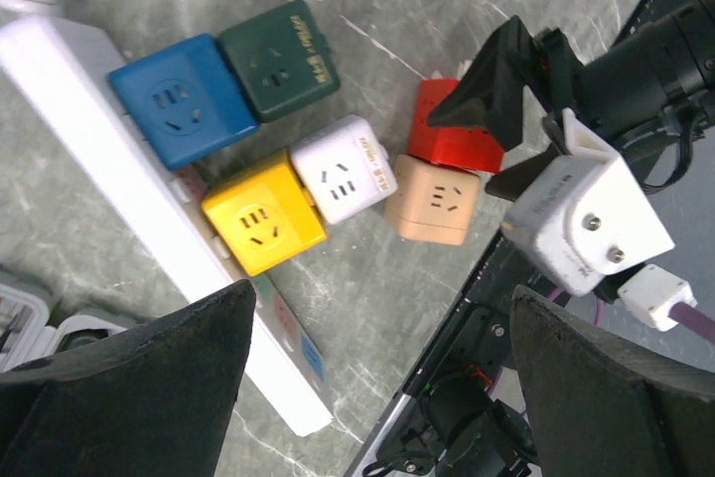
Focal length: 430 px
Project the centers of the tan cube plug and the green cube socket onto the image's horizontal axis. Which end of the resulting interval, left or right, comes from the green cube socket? left
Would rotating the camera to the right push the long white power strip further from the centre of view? yes
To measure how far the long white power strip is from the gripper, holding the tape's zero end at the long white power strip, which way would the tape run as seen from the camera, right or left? right
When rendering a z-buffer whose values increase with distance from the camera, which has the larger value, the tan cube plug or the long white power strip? the tan cube plug
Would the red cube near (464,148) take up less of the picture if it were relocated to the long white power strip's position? no
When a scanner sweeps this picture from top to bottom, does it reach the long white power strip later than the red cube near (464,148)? no
